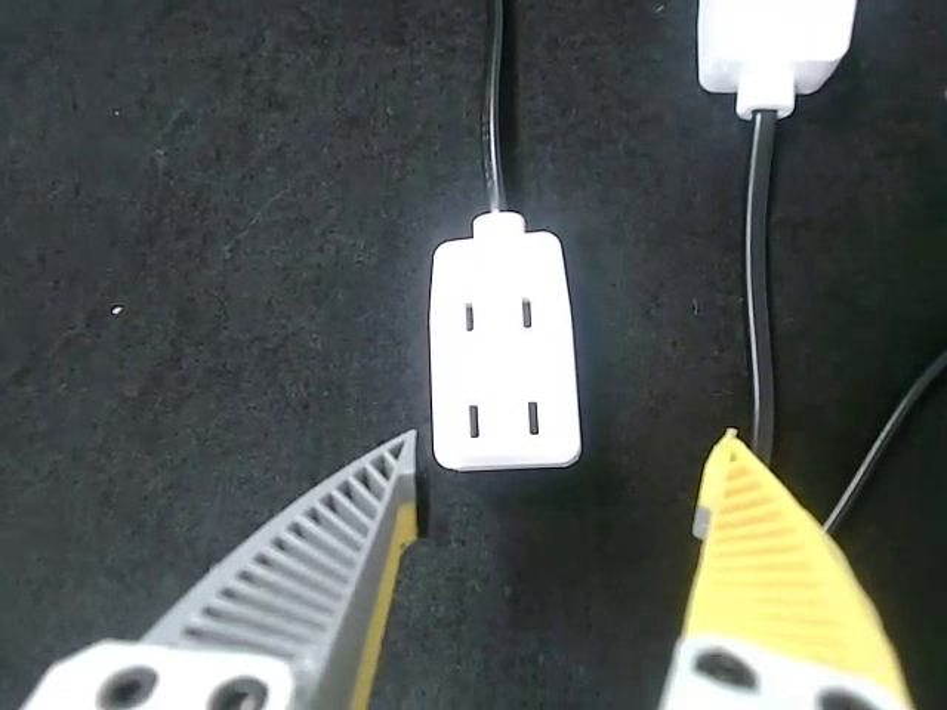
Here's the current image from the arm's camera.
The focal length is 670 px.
What is the real-world size of the white outlet at its longest?
[1] 5.6 centimetres
[2] 2.5 centimetres
[3] 3.7 centimetres
[1]
Planning a pinch grasp: is the white outlet narrower than the 5 centimetres finger gap?
[1] Yes
[2] No
[1]
Give me the depth of the white outlet.
[1] 13.3 centimetres
[2] 19.6 centimetres
[1]
